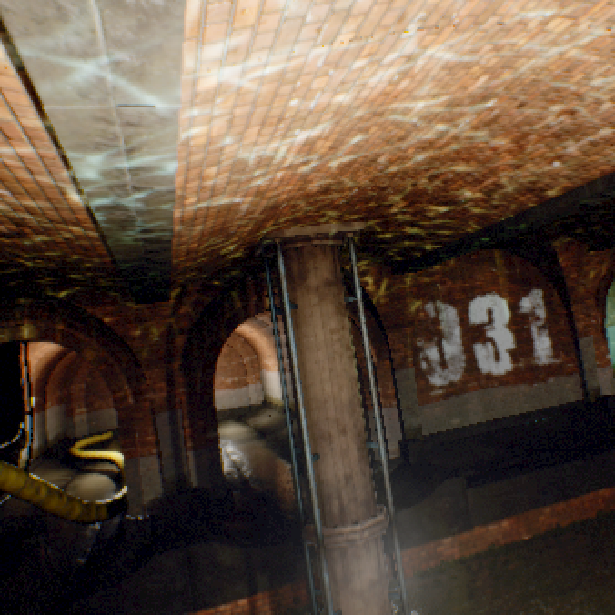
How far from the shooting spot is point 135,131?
3008 mm

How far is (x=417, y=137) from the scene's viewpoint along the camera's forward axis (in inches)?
198

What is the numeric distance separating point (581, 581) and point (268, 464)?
362 inches

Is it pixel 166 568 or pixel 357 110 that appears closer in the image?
pixel 357 110

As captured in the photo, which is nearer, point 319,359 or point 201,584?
point 319,359

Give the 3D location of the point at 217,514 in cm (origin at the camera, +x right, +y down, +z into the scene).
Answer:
(-167, 401, 1172)

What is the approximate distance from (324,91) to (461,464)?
399 inches

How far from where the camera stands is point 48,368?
24660 mm

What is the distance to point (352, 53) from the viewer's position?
314 cm

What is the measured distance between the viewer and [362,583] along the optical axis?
8167mm

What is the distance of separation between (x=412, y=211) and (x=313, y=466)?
12.7ft

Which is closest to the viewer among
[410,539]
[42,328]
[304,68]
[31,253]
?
[304,68]

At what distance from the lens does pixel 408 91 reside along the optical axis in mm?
3976

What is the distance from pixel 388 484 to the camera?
8.30 m

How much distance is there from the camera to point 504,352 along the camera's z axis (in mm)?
13693

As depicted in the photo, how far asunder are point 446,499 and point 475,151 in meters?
7.16

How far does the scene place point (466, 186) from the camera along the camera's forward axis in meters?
6.68

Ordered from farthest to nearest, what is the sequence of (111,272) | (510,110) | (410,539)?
(410,539) > (111,272) > (510,110)

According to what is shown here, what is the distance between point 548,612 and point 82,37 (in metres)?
12.4

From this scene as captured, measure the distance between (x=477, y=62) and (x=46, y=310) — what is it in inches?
391

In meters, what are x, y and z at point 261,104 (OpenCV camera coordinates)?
(-0.25, -1.20, 3.46)

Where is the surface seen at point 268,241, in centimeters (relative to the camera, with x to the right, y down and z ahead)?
(-51, -95, 836)

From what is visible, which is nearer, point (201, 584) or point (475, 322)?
point (201, 584)
